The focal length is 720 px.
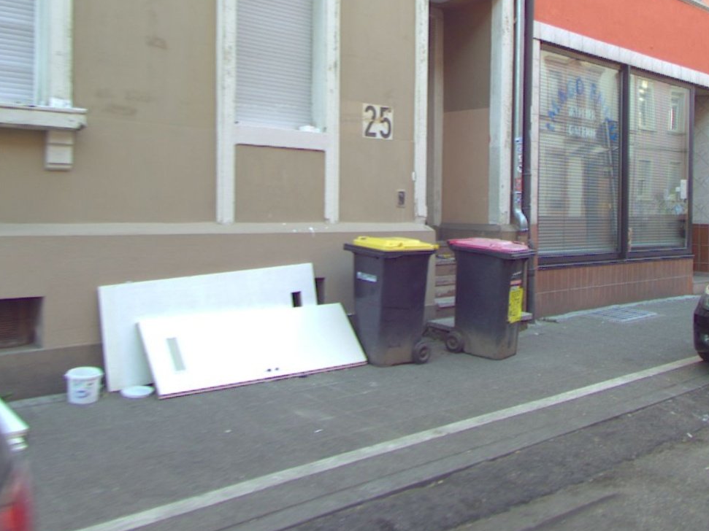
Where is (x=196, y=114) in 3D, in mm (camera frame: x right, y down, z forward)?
(-1286, -1185, 5769)

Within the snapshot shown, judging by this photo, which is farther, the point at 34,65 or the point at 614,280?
the point at 614,280

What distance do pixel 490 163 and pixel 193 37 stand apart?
4205 mm

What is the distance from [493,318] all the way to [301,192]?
2111 mm

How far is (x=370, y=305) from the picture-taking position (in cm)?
643

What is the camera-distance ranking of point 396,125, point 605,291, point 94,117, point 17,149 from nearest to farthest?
point 17,149 < point 94,117 < point 396,125 < point 605,291

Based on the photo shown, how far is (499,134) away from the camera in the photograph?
8.55 meters

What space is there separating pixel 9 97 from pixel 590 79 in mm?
7568

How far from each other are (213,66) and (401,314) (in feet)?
8.44

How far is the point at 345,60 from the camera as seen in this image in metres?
6.79

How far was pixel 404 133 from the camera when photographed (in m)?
7.37

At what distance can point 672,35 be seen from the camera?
11126mm

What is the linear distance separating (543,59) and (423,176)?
286 cm

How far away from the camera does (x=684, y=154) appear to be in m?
11.9

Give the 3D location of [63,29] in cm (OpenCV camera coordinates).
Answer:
(-209, -163, 501)

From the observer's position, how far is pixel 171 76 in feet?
18.4

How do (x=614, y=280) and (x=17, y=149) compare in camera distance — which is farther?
(x=614, y=280)

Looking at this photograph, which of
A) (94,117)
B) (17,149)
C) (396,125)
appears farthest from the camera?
(396,125)

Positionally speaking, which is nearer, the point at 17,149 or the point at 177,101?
the point at 17,149

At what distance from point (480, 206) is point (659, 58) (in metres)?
4.31

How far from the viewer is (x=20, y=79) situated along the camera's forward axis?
4.99 meters

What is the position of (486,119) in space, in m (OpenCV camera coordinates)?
(1.58, -1.70, 8.68)

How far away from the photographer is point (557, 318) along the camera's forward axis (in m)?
8.89
